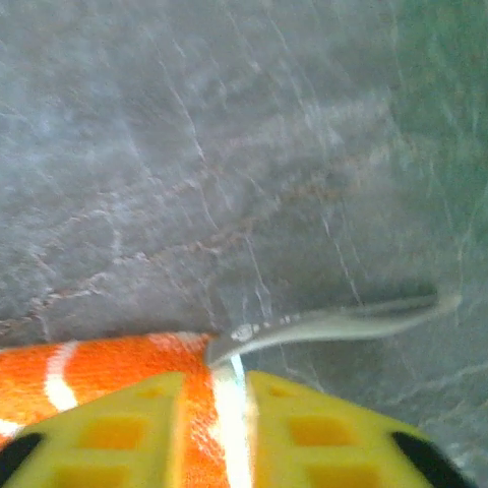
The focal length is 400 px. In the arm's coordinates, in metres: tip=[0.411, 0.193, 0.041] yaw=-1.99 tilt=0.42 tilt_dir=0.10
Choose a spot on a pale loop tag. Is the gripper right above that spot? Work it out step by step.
Pale loop tag: at (332, 321)
Spot straight below the gripper: (229, 361)
Error right in the image ≈ 0.028 m
Error up in the image ≈ 0.011 m
Image right, in the arm's axes = (cos(yaw), sin(yaw)) = (cos(-1.99), sin(-1.99)) = (-0.407, -0.913)
Image up, in the arm's axes = (-sin(yaw), cos(yaw)) = (0.913, -0.407)
Move = error right × image right + error up × image up = 0.028 × (-0.407, -0.913) + 0.011 × (0.913, -0.407) = (-0.001, -0.030) m
New position = tip + move = (0.411, 0.193) + (-0.001, -0.030) = (0.410, 0.163) m
Length of the move = √((-0.001)² + (-0.030)²) = 0.030 m
Lined up (within 0.02 m)? 0.030 ≥ 0.02, so no
